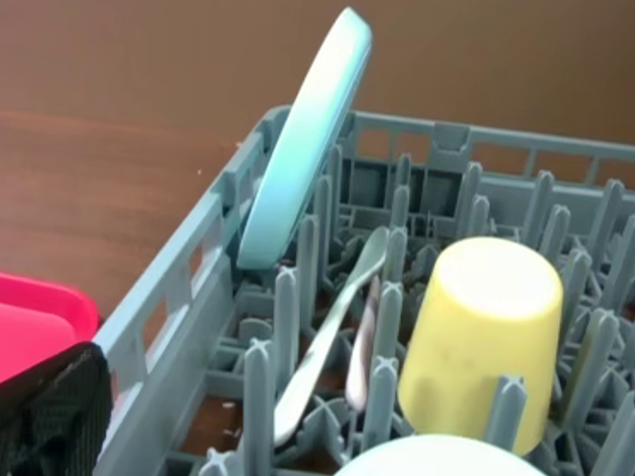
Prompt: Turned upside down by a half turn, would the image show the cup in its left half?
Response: yes

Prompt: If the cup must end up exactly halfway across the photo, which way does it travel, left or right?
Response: left

